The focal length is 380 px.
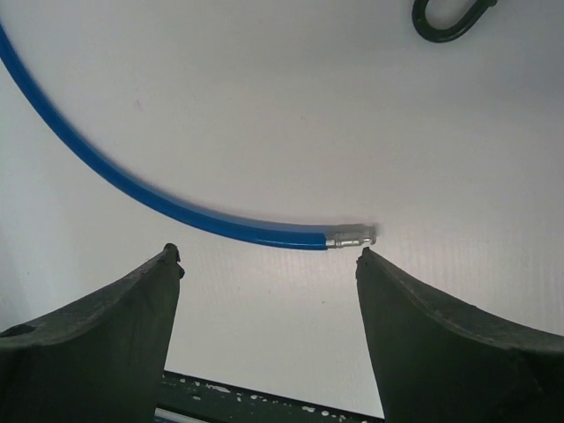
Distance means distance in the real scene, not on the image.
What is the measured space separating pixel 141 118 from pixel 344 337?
23.0 cm

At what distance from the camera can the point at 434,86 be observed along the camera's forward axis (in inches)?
8.32

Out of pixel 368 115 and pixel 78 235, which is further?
pixel 78 235

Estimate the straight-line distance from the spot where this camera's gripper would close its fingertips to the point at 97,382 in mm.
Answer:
83

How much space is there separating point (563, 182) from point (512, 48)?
75mm

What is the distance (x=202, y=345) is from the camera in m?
0.35

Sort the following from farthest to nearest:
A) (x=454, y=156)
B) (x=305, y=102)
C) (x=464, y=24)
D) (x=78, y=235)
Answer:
(x=78, y=235) → (x=305, y=102) → (x=454, y=156) → (x=464, y=24)

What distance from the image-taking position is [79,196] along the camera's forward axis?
35.5 centimetres

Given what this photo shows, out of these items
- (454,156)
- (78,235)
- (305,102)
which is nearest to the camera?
(454,156)

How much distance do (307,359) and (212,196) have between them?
0.492 feet

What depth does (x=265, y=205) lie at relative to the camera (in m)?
0.28

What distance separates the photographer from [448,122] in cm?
21.4

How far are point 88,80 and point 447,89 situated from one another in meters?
0.27

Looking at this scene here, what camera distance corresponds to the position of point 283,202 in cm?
27.0

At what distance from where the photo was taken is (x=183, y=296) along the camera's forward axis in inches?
13.33

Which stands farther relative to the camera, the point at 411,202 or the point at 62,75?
the point at 62,75

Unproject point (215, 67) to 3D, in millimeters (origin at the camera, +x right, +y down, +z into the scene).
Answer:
(-46, -99, 260)

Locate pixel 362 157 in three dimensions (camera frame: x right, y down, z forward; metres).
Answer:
(0.050, -0.034, 0.238)

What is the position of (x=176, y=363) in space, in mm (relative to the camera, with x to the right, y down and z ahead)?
(-104, 150, 371)

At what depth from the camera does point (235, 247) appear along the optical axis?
29.9 cm

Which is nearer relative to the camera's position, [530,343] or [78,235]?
[530,343]

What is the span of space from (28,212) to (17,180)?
0.117ft

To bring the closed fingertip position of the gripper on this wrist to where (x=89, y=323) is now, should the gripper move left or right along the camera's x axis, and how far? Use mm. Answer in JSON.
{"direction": "left", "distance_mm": 34}

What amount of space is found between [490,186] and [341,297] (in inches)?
4.80

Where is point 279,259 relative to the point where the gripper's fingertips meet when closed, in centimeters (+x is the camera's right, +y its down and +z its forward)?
(0.3, 1.9, 13.6)

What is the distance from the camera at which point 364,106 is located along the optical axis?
229mm

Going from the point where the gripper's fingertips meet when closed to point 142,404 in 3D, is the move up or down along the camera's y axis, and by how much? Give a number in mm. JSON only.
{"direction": "down", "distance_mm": 36}
